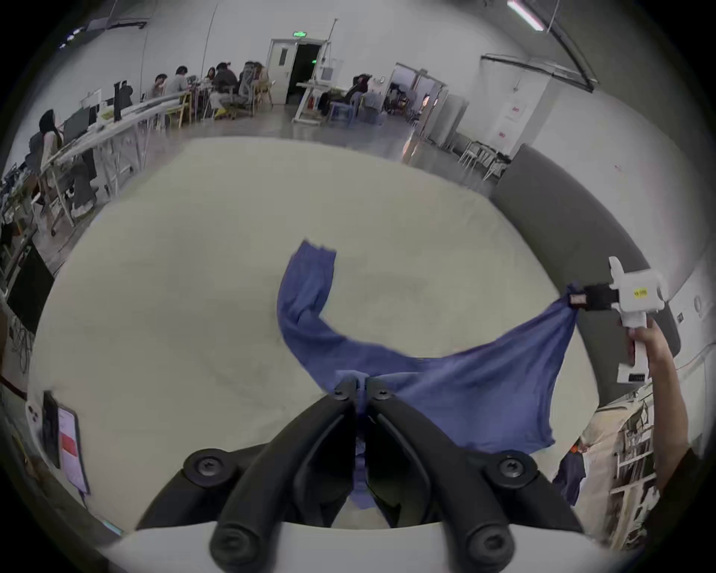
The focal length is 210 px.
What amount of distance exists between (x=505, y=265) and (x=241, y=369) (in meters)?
0.902

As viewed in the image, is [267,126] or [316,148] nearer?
[316,148]

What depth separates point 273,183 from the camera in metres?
0.591

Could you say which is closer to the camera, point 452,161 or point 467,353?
point 467,353

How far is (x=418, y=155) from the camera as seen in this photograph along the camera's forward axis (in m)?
3.628

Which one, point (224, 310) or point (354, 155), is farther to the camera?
point (354, 155)

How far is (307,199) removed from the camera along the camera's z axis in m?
0.580

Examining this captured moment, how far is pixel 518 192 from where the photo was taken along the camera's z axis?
1018 mm

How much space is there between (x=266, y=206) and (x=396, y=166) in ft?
2.639

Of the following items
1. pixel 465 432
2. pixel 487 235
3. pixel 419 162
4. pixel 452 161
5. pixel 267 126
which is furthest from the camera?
pixel 452 161

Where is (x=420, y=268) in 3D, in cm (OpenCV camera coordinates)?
(16.2, -4.8, 53.3)

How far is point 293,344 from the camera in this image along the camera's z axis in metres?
0.325

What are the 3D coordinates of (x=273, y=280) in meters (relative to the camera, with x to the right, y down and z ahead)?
(-0.162, -0.013, 0.387)

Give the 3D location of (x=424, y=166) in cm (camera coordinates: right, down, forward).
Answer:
(114.2, -207.8, 317.6)

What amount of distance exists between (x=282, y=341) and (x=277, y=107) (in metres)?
6.280

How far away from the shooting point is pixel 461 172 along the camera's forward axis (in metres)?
4.033

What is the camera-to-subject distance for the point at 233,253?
0.396 meters

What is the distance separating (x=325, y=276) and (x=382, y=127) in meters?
6.085

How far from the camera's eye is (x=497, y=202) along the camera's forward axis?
1.191 meters

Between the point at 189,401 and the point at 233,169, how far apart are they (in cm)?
72.6

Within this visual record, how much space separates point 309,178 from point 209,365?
640mm

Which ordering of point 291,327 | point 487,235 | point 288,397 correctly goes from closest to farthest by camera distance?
1. point 288,397
2. point 291,327
3. point 487,235

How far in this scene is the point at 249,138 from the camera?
0.828 metres
